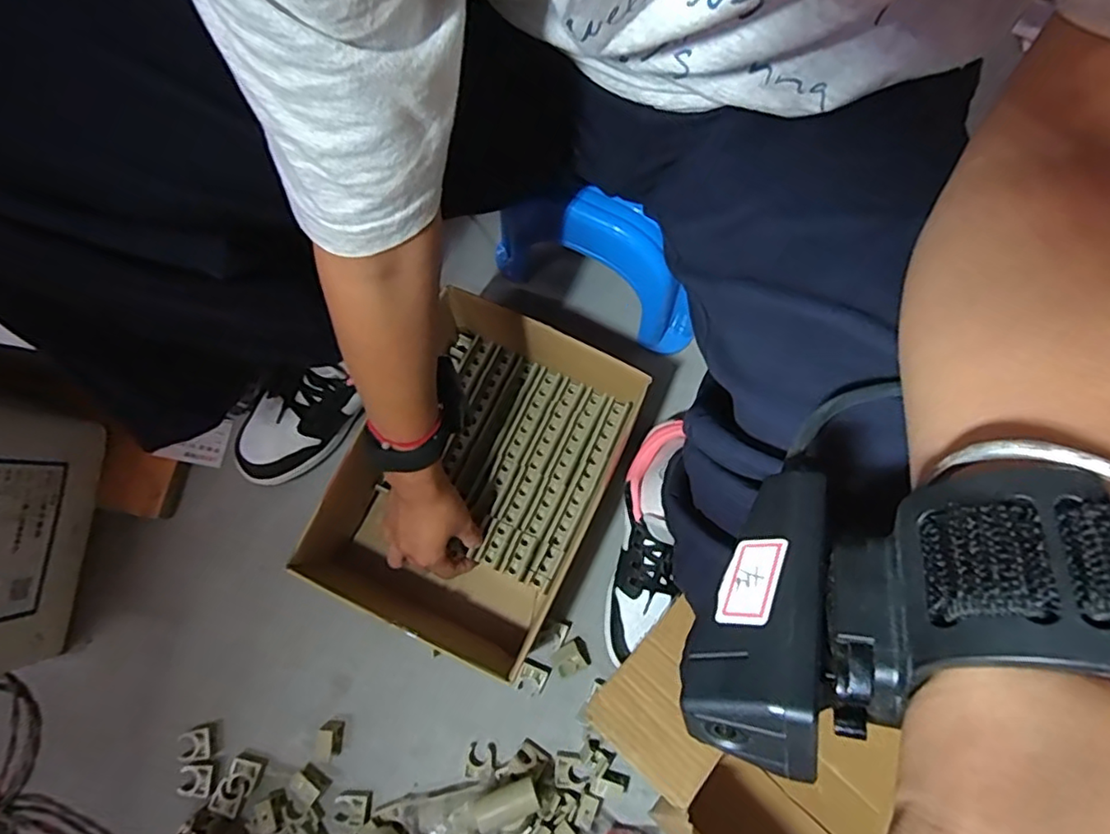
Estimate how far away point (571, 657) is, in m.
0.602
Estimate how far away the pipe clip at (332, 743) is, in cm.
58.7
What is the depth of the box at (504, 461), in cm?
59.8
